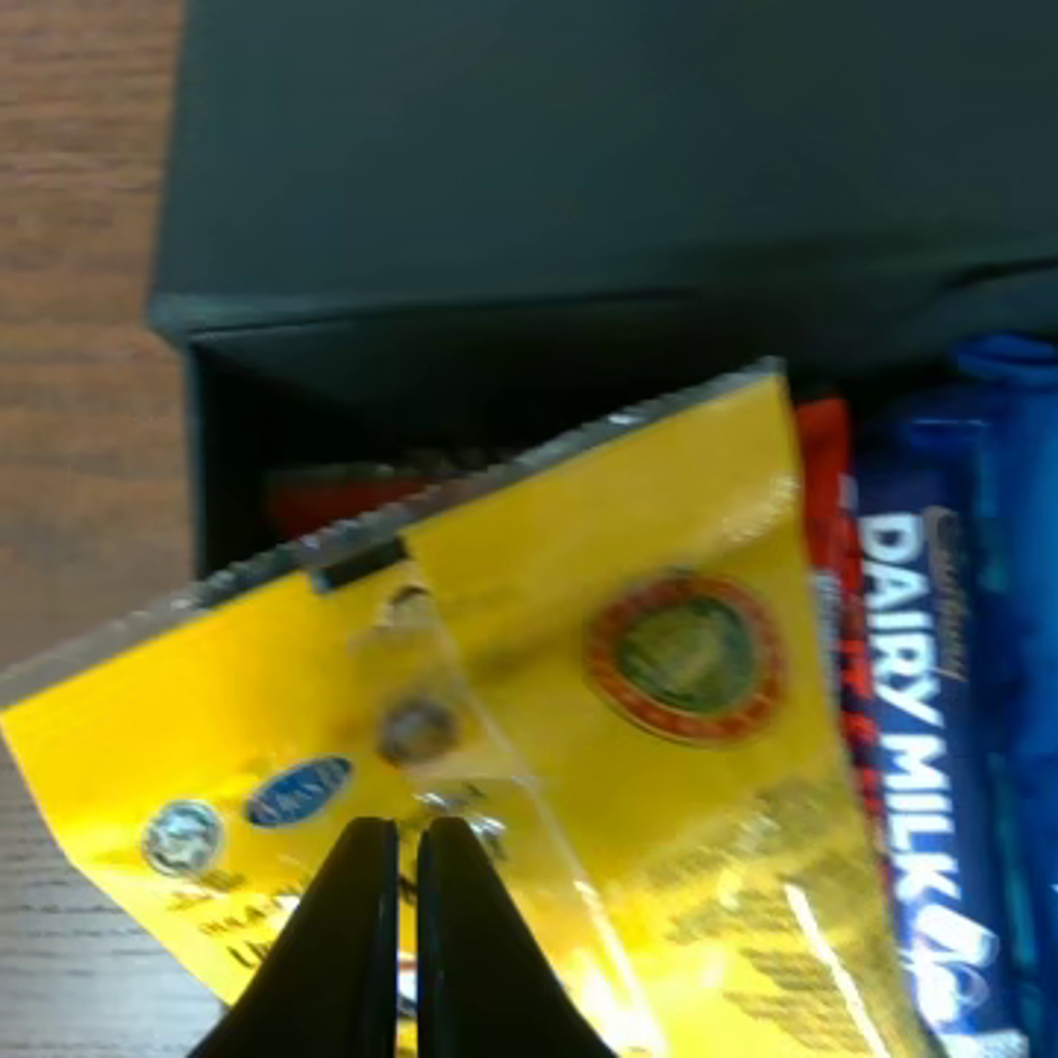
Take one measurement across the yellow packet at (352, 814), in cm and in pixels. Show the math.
Actual size ≈ 10.2 cm
Edge pixels: (87, 870), (832, 713)
Apparent size = √((832 - 87)² + (870 - 713)²) = 761 px
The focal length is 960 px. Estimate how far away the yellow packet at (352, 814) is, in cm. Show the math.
Distance = focal length × actual size / apparent size = 960 × 10.2 / 761 = 12.9 cm
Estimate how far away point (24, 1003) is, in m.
0.22
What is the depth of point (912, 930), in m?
0.18
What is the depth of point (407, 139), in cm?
16.0
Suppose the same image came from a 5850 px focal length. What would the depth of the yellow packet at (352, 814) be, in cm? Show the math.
Distance = focal length × actual size / apparent size = 5850 × 10.2 / 761 = 78.4 cm
